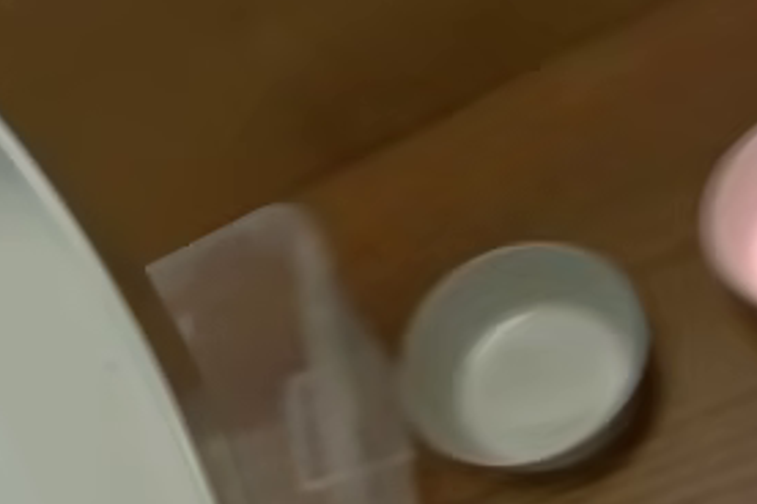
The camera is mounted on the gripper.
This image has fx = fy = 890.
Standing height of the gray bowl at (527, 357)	0.038m
